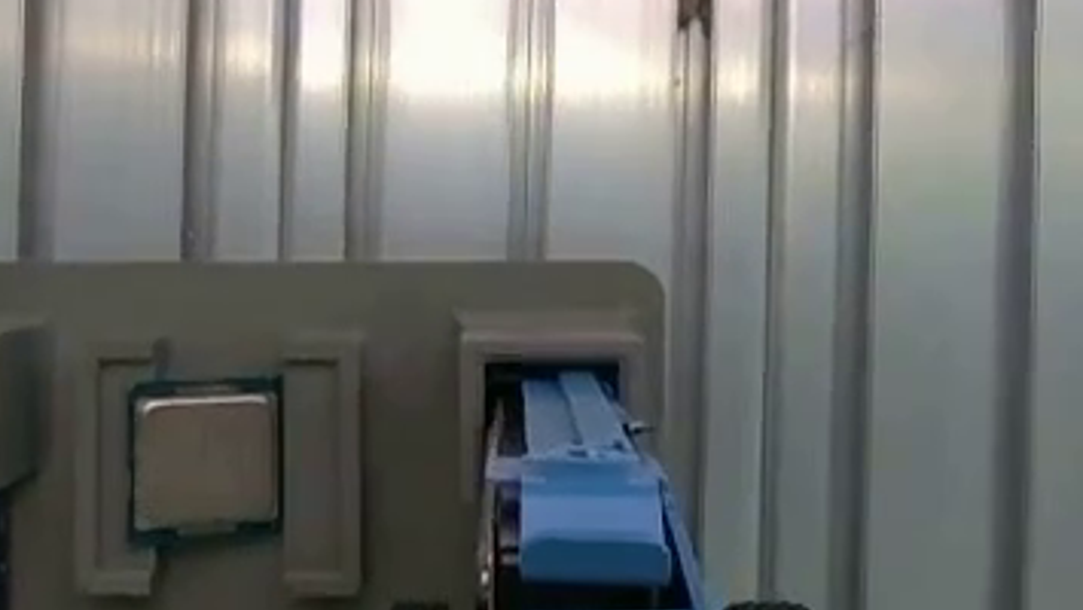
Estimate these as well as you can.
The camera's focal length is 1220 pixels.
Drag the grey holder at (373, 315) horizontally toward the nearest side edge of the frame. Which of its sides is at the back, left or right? right
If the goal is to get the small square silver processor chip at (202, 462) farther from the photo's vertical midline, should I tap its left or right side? right
